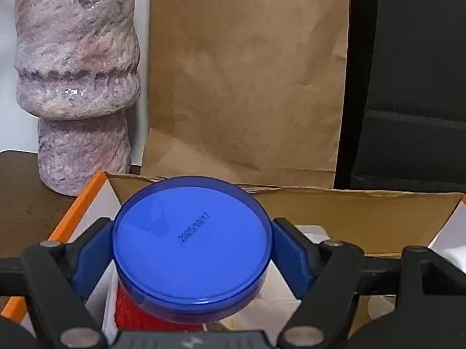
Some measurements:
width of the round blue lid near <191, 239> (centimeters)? Approx. 6.0 centimeters
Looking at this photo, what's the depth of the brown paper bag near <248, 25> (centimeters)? Approx. 36.0 centimeters
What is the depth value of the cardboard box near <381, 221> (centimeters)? Approx. 30.4 centimeters
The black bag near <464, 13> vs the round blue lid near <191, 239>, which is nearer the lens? The round blue lid
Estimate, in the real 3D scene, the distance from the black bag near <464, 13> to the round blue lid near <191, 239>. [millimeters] Approx. 317 millimeters
